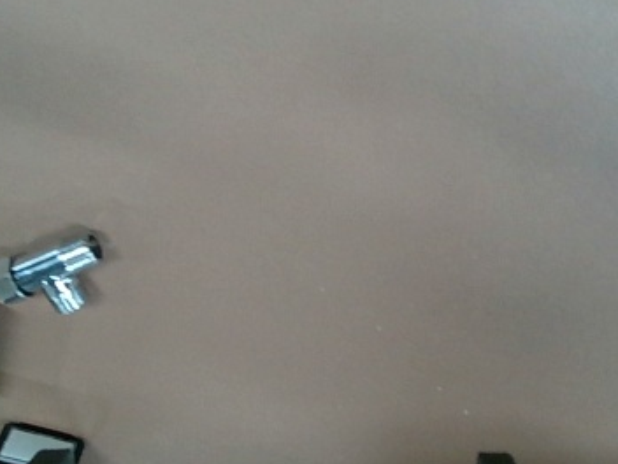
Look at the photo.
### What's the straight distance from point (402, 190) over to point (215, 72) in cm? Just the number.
11.6

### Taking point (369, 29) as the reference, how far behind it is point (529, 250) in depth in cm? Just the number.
5.0

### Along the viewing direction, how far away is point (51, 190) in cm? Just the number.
36.2

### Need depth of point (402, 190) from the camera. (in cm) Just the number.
36.6

